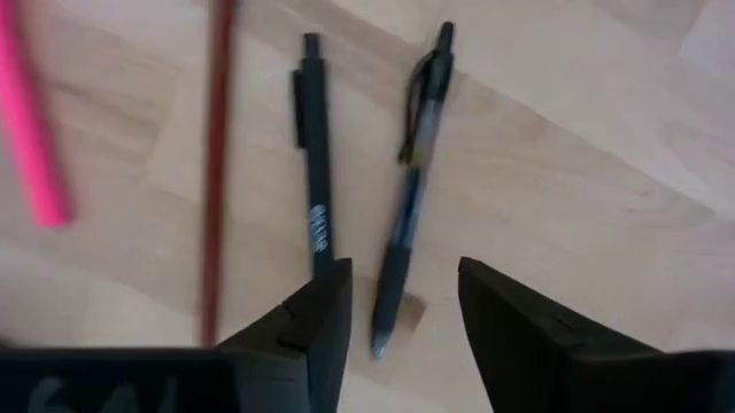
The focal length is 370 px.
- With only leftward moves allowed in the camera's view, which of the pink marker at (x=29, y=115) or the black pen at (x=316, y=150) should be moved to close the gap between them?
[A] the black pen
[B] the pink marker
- A
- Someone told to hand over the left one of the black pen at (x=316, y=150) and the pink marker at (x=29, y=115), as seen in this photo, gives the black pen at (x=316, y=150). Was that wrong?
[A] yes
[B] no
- A
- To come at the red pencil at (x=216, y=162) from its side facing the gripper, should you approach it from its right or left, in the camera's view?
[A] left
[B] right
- B
